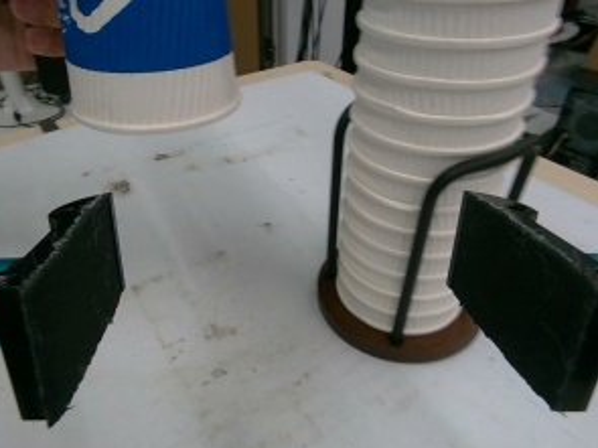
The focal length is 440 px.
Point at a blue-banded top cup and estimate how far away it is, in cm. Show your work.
Location: (151, 69)
Endpoints: (67, 65), (234, 65)
Apparent size = 234 - 67 = 167 px
Real size ≈ 6.5 cm
Distance = focal length × real size / apparent size = 440 × 6.5 / 167 = 17.1 cm
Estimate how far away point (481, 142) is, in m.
0.183
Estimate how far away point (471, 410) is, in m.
0.233
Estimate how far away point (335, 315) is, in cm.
27.5
